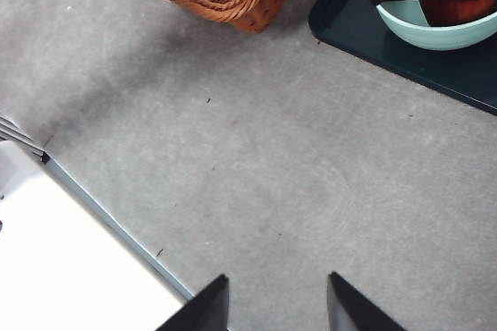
The left-right offset of the basket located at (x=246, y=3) with respect to the end effector is 2.6 cm left.
The approach depth from the fingertips to the basket is about 27.9 cm.
The side offset from the fingertips to the teal bowl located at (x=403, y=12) works out to 10.6 cm right.
